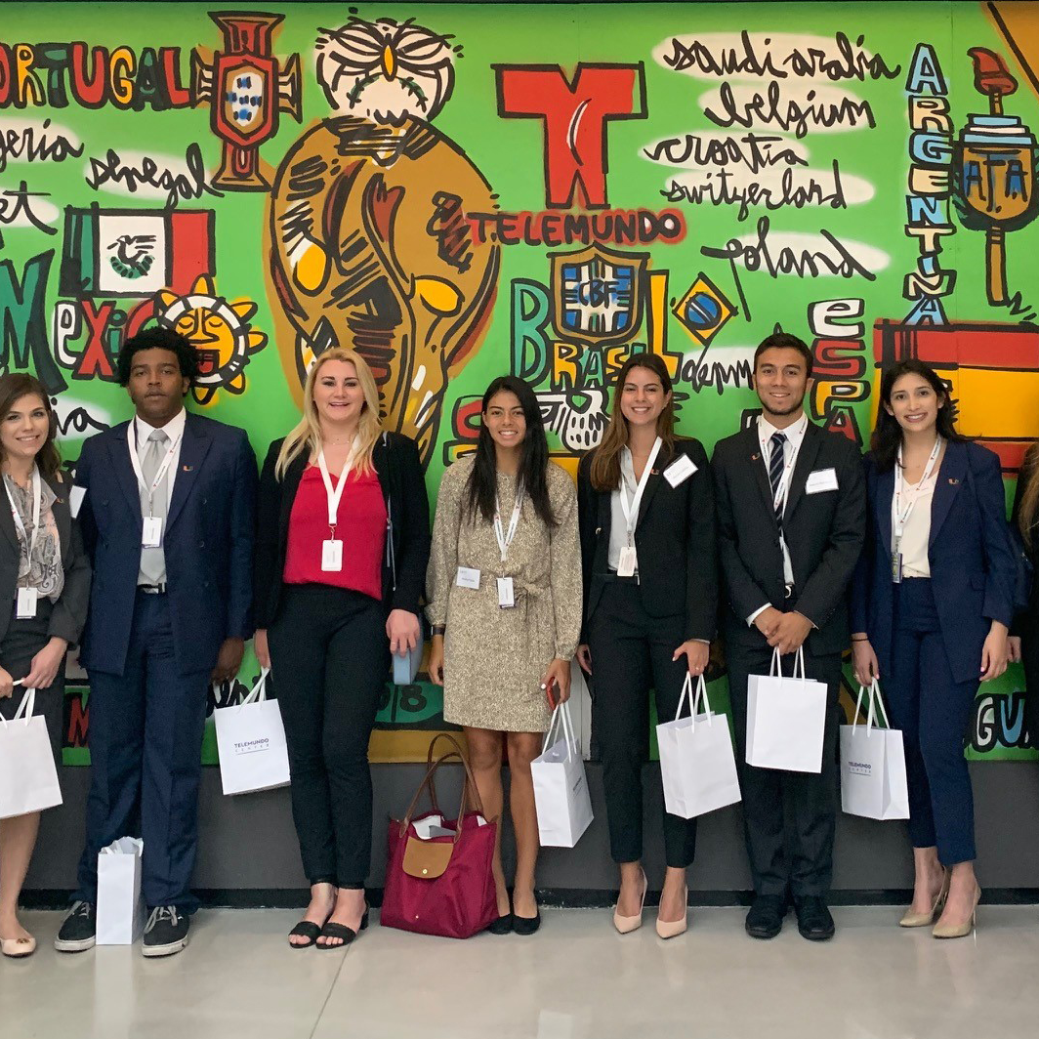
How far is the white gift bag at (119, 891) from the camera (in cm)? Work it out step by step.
Opposite edges: (121, 838), (119, 945)
Real size: about 34.7 cm
Apparent size = sqrt((121 - 119)^2 + (945 - 838)^2) = 107 px
Focal length: about 1280 px
Depth = focal length * real size / apparent size = 1280 * 34.7 / 107 = 415.1 cm
